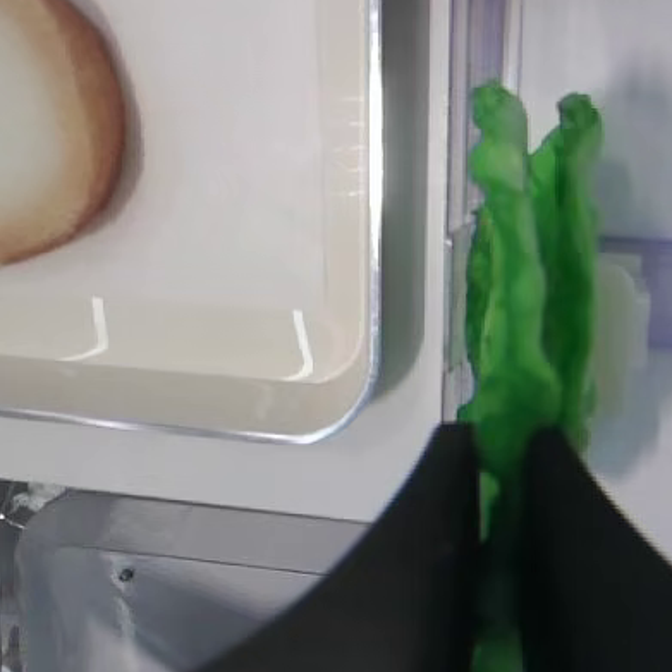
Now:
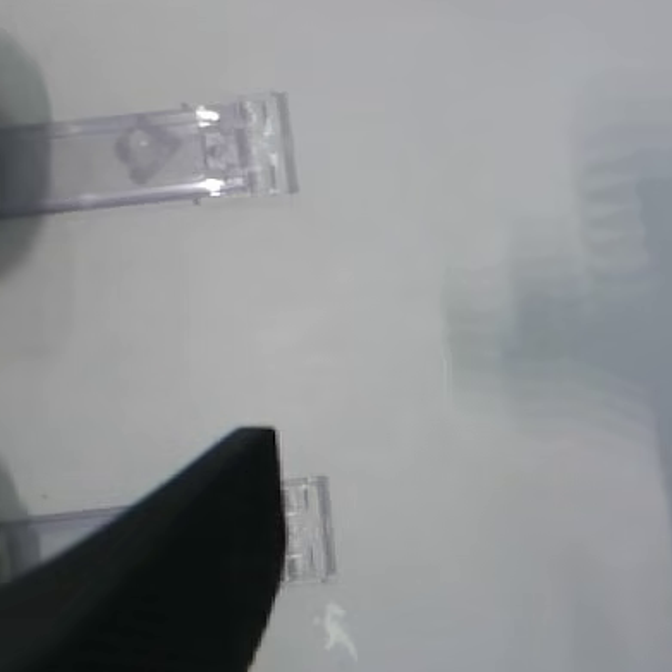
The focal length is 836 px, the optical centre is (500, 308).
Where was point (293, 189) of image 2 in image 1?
out of view
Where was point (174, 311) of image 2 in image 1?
out of view
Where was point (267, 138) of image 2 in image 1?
out of view
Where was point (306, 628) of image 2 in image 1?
out of view
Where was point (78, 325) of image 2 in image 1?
out of view
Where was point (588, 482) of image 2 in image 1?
out of view
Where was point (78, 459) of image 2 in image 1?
out of view
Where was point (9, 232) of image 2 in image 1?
out of view
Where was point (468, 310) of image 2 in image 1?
out of view
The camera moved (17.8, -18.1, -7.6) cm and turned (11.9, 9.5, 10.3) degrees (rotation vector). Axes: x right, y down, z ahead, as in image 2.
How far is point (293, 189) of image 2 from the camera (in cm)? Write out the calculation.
Match in image 1: out of view, so can't triangulate
Depth by eye ~ 31.9 cm
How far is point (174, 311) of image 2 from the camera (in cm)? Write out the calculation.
Match in image 1: out of view, so can't triangulate
Depth by eye ~ 31.9 cm
